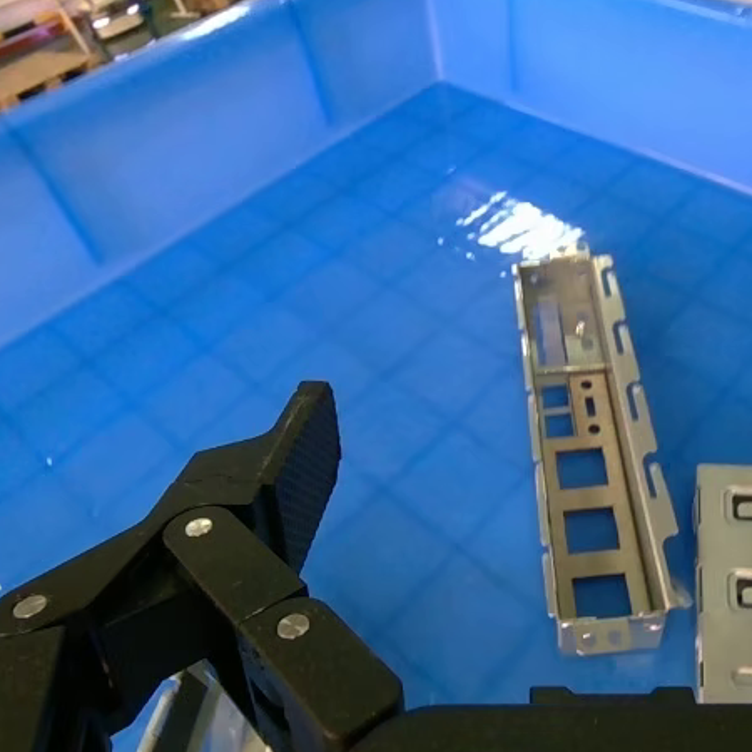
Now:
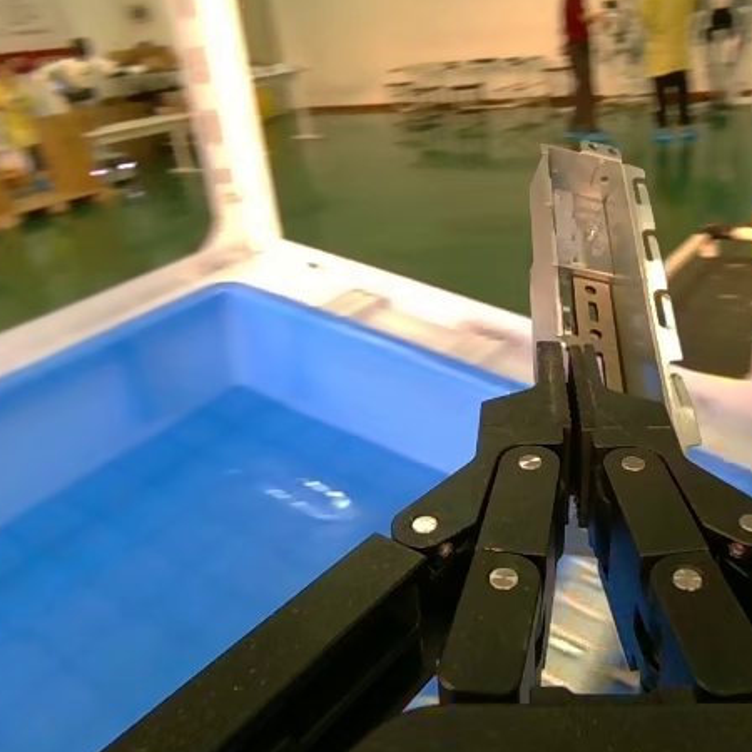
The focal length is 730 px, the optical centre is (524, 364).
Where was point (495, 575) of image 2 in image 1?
on the gripper
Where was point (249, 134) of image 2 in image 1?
out of view
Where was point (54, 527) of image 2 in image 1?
[238, 234]
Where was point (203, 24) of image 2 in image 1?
out of view
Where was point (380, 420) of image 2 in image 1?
[617, 110]
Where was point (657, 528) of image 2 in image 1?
on the gripper
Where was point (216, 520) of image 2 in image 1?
[418, 230]
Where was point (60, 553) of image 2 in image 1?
[247, 263]
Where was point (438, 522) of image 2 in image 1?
on the gripper
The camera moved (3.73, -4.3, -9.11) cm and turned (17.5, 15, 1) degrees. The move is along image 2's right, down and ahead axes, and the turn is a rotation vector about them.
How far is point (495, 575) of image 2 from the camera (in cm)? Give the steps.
Same point in image 1: it moves with the camera, so can't triangulate
Depth by eye ≈ 9.4 cm
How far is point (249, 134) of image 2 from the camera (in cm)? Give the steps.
Same point in image 1: out of view, so can't triangulate
Depth by eye ≈ 60.1 cm
